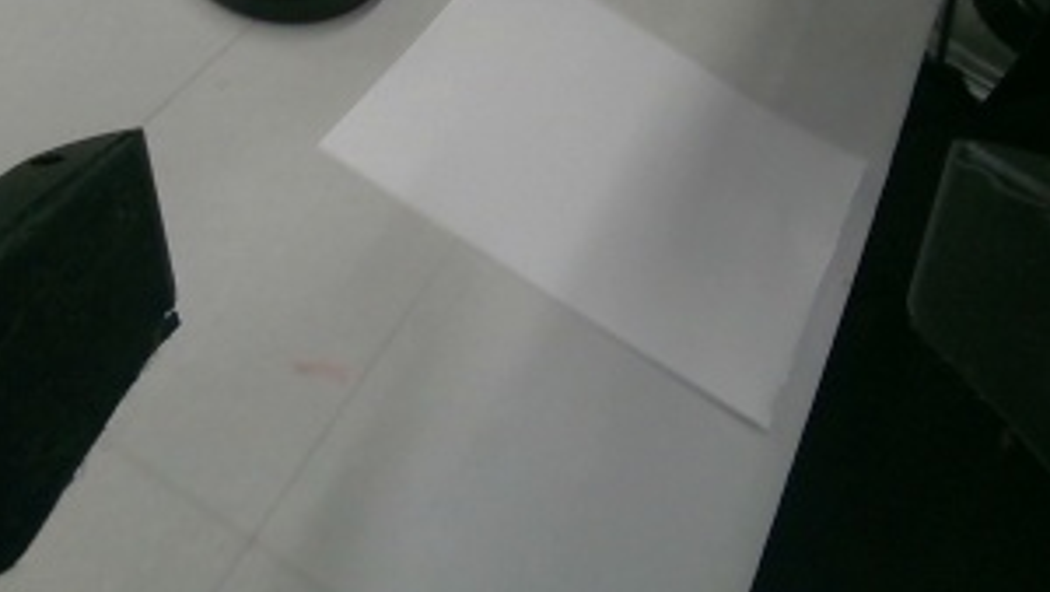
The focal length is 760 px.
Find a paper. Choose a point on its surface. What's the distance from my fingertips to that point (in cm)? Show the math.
Where the fingertips would meet: pixel (523, 198), depth ≈ 10.8 cm
Paper: pixel (652, 197), depth ≈ 23.5 cm
Ahead = object depth − fingertip depth = 23.5 − 10.8 = 12.7 cm
Right of the fingertips ≈ 4.5 cm
Down from the fingertips ≈ -0.6 cm
Distance = √(ahead² + right² + down²) = √(12.7² + 4.5² + (-0.6)²) = 13.5 cm
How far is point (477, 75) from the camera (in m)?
0.244
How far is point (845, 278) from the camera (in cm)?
23.5
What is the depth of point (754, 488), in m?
0.198
